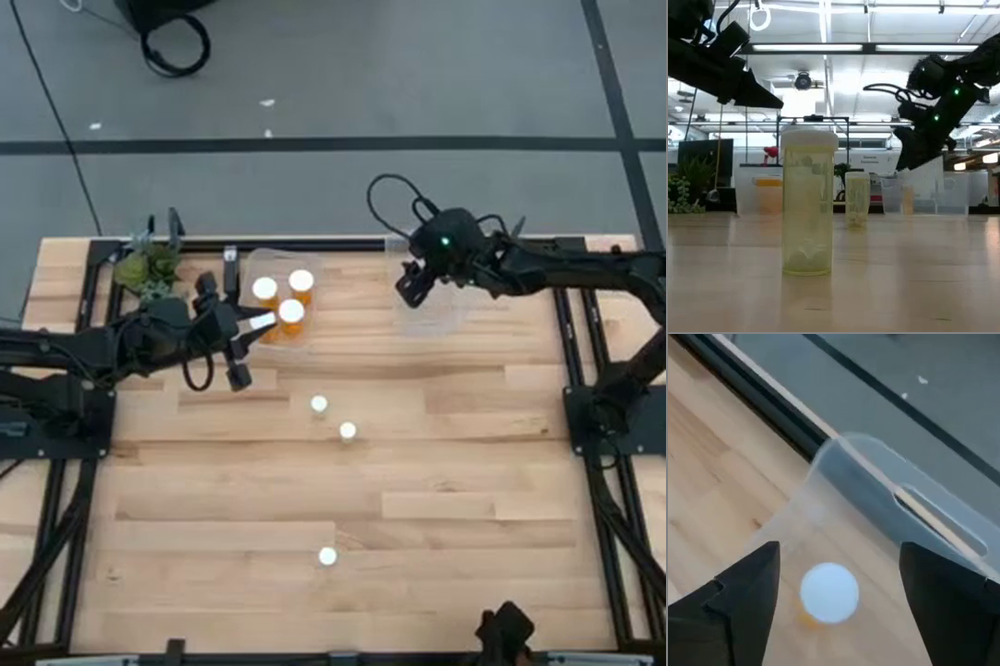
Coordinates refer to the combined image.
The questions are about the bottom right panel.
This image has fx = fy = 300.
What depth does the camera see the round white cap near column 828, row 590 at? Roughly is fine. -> 12 centimeters
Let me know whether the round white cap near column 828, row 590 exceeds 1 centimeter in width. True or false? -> true
